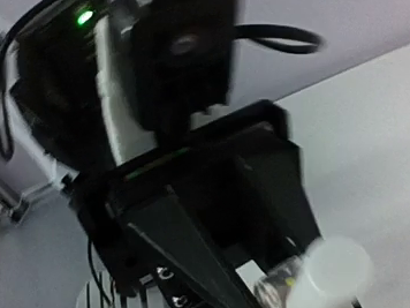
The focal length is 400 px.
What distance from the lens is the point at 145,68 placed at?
0.370 ft

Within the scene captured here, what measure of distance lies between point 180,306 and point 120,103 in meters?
0.083

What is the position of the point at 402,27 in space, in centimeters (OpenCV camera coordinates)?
(35.3, -23.2, 63.4)

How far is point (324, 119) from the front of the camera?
584mm

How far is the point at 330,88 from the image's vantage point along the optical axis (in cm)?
62.9

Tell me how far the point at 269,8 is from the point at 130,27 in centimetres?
52.8

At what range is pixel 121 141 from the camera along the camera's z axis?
0.155 metres

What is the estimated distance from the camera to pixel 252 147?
0.158 m

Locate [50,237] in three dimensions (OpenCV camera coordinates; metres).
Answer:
(-0.266, 0.140, 0.633)

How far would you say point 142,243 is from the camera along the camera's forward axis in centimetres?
13.8

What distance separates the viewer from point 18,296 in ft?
1.862

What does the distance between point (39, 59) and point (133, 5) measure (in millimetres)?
108

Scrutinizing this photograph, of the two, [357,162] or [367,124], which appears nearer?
[357,162]

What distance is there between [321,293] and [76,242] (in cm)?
56.6

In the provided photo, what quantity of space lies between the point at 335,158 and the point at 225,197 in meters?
0.402

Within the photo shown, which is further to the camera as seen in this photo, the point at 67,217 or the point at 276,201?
the point at 67,217

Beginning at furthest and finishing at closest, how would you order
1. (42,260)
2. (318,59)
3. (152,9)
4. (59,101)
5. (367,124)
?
1. (318,59)
2. (42,260)
3. (367,124)
4. (59,101)
5. (152,9)

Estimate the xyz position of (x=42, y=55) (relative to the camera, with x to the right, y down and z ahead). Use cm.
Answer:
(-8.0, -4.9, 18.2)

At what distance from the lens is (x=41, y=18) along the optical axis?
0.180m

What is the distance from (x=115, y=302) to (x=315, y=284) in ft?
1.462

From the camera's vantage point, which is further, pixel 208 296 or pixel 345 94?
pixel 345 94

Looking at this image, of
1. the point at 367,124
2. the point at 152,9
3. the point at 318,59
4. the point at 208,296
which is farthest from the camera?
the point at 318,59

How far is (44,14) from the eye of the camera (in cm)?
18.2
